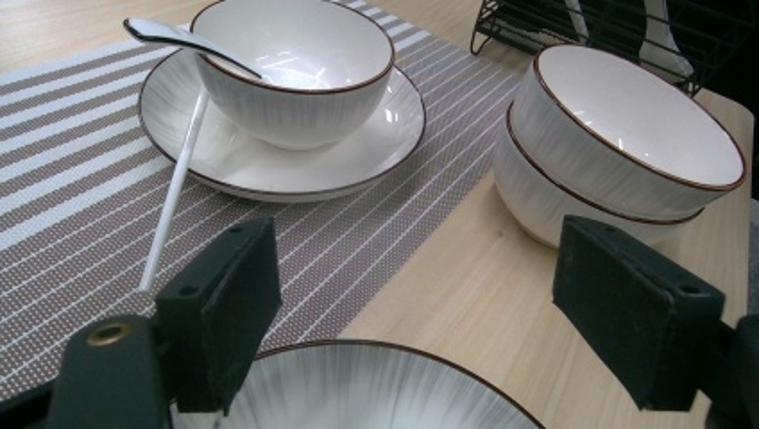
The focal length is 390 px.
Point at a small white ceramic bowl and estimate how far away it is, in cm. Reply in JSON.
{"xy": [319, 50], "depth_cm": 26.6}
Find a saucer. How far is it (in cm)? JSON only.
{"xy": [256, 172], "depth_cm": 23.8}
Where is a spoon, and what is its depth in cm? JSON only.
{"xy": [151, 31], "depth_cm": 17.0}
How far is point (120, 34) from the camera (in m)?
0.326
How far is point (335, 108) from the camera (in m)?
0.202
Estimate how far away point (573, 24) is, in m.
0.402
